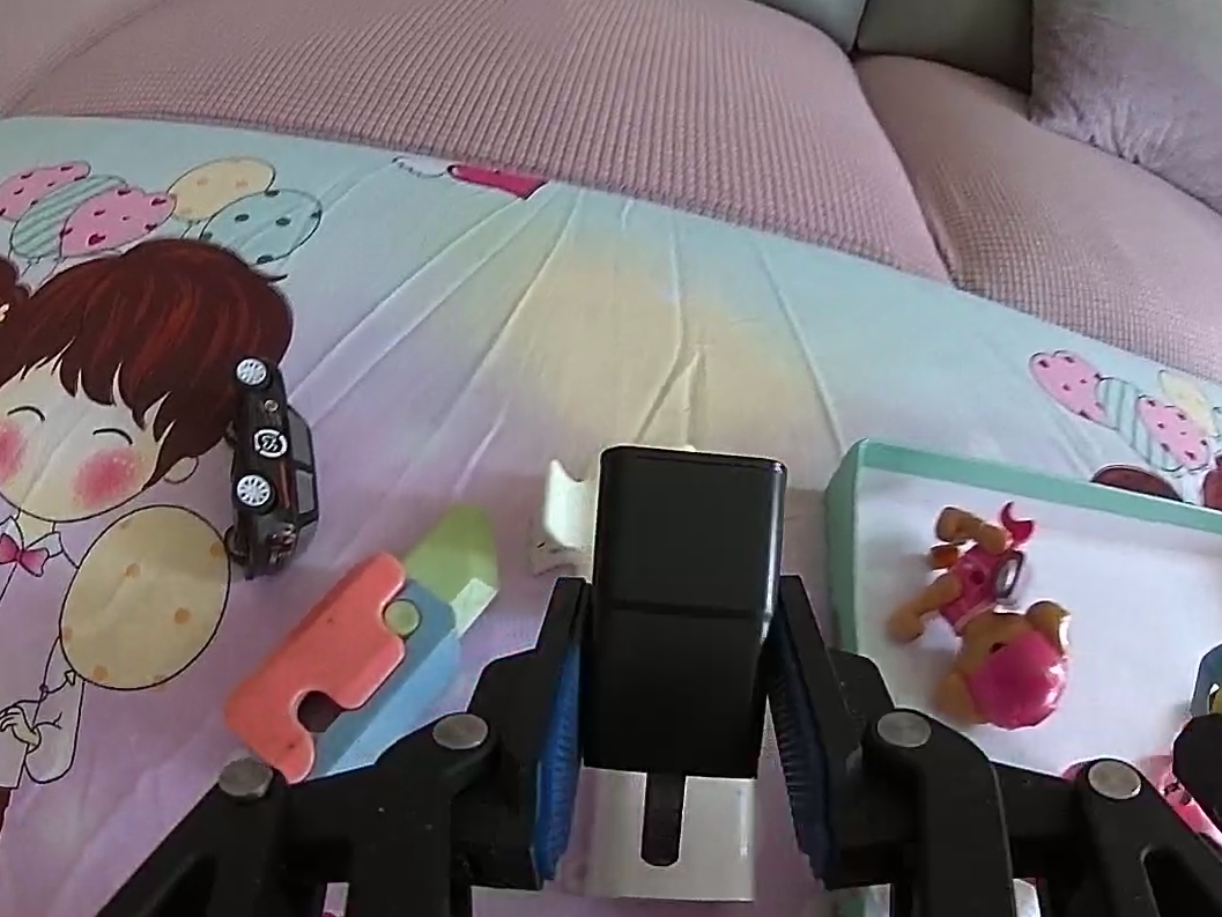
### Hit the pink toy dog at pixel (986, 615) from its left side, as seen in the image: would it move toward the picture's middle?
No

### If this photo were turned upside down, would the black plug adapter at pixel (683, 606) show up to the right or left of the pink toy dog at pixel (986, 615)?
Right

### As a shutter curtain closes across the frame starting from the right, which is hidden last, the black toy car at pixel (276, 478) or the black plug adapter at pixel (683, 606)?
The black toy car

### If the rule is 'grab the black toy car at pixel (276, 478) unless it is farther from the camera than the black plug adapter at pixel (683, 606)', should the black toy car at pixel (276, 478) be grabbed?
No

